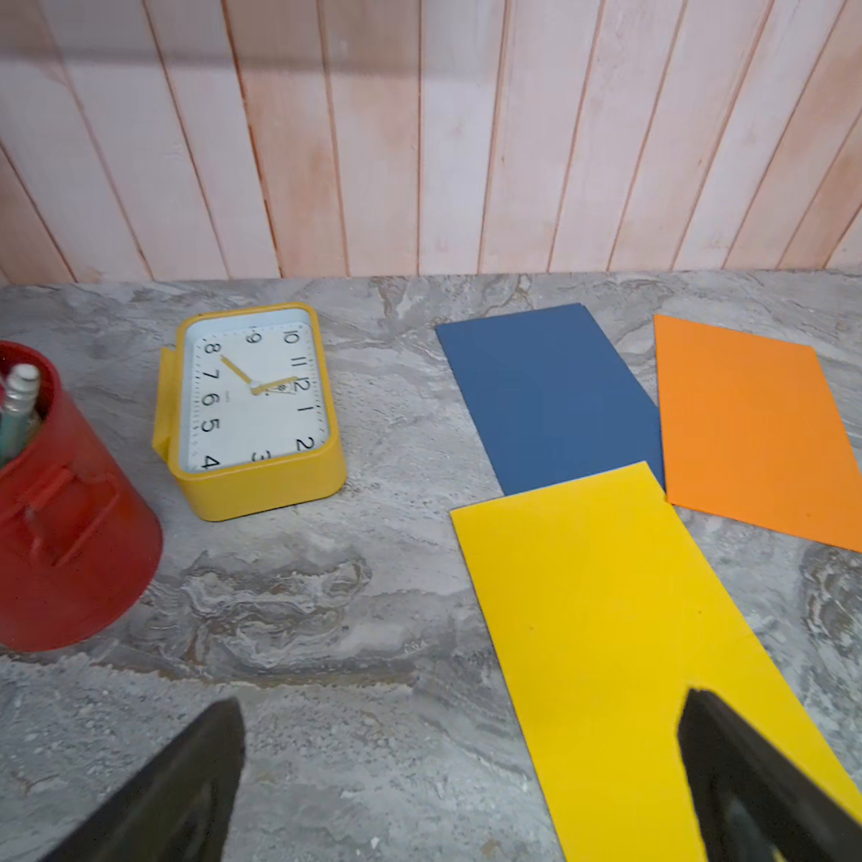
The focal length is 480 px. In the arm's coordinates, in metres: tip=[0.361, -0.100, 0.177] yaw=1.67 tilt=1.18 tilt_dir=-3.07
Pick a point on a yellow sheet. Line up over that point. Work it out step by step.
Yellow sheet: at (616, 623)
Going straight down, the gripper lands at: (438, 812)
Error right in the image: about 0.099 m
Error up in the image: about 0.083 m
Image right, in the arm's axes = (cos(yaw), sin(yaw)) = (cos(1.67), sin(1.67)) = (-0.099, 0.995)
Image up, in the arm's axes = (-sin(yaw), cos(yaw)) = (-0.995, -0.099)
Move = error right * image right + error up * image up = 0.099 * (-0.099, 0.995) + 0.083 * (-0.995, -0.099) = (-0.092, 0.090) m
Goal = tip + move = (0.361, -0.100) + (-0.092, 0.090) = (0.269, -0.010) m
Distance to move = sqrt((-0.092)^2 + 0.090^2) = 0.129 m
Lined up before the move (within 0.02 m)? 0.129 >= 0.02, so no
